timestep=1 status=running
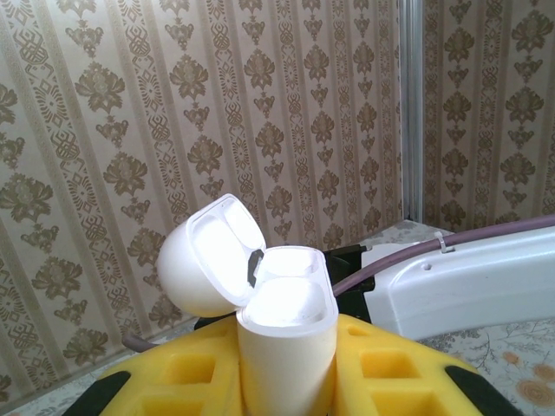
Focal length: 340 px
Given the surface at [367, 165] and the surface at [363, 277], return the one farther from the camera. surface at [367, 165]
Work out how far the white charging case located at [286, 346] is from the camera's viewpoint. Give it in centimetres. 6.1
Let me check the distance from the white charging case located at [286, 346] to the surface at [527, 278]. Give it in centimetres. 20.4
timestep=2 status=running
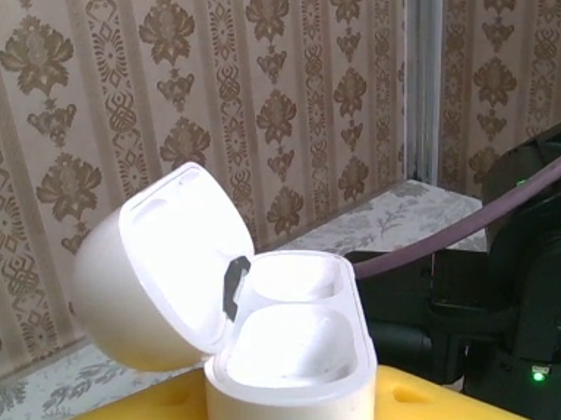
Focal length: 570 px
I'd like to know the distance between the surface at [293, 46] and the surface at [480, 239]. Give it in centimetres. 34.7
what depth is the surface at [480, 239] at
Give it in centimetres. 73.6
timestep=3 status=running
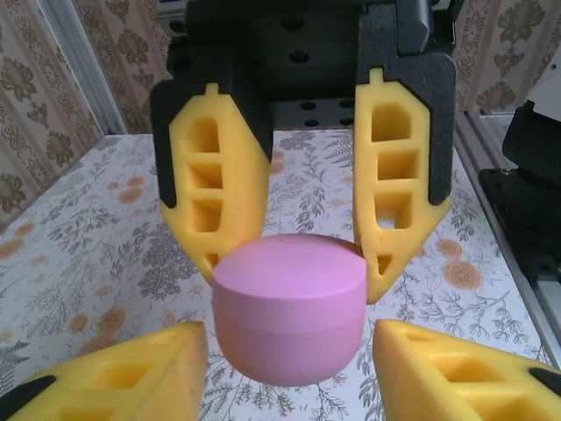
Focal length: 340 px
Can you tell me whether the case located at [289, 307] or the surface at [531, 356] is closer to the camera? case located at [289, 307]
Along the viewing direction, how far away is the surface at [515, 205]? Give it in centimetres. 42.1
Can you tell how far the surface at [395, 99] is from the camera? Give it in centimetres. 9.1
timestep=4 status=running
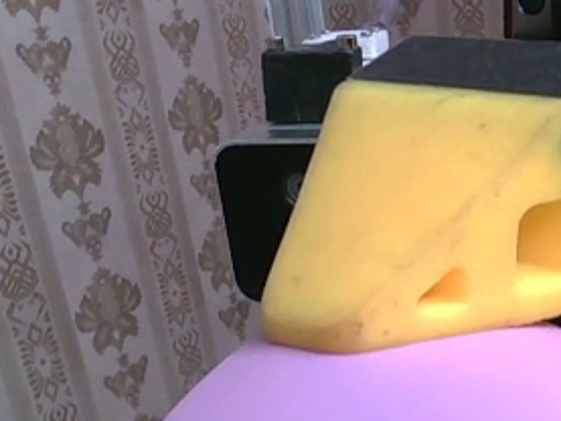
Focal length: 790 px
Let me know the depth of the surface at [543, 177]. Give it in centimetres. 8.1
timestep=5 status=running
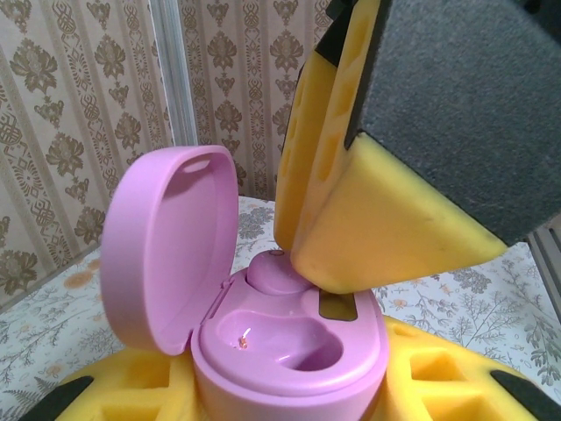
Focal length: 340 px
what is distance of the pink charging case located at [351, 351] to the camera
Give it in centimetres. 6.4
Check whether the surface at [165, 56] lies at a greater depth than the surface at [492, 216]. Yes
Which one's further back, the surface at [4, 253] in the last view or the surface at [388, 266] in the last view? surface at [4, 253] in the last view
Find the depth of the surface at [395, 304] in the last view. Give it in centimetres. 46.6
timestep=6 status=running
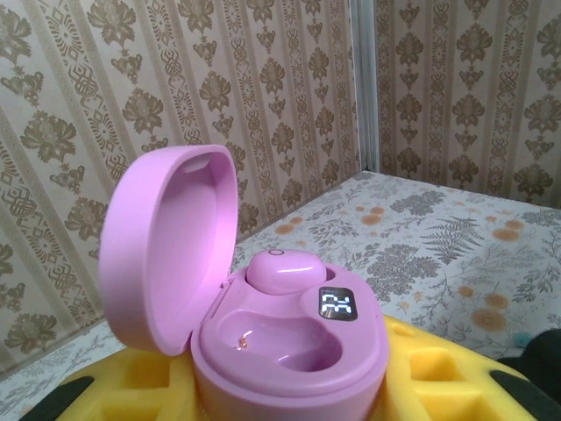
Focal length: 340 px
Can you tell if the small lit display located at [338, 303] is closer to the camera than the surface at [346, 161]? Yes
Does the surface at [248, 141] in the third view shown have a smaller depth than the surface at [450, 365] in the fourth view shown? No
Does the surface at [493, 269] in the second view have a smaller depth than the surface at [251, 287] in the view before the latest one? No
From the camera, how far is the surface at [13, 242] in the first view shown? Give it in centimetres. 49.3
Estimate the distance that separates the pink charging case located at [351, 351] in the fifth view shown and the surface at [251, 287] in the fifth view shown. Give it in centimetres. 3.1
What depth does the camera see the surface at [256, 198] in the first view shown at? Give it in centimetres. 70.6
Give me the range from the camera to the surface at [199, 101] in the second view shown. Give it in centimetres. 66.0
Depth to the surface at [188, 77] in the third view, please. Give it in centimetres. 10.1
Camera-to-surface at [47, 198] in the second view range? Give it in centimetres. 57.4
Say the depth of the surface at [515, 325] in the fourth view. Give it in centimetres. 8.6
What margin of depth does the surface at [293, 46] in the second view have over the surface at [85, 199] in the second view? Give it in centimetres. 12.8
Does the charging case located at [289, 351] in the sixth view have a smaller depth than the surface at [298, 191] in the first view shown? Yes
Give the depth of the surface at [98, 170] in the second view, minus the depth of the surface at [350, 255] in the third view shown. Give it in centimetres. 50.9
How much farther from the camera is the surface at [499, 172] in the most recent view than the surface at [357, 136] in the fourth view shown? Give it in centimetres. 65.1
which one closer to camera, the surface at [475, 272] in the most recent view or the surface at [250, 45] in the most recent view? surface at [475, 272] in the most recent view
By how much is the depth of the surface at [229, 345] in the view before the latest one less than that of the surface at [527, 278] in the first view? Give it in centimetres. 13.8
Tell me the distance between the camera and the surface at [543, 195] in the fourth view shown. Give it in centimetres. 8.2
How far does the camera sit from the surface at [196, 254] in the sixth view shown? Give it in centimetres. 9.2
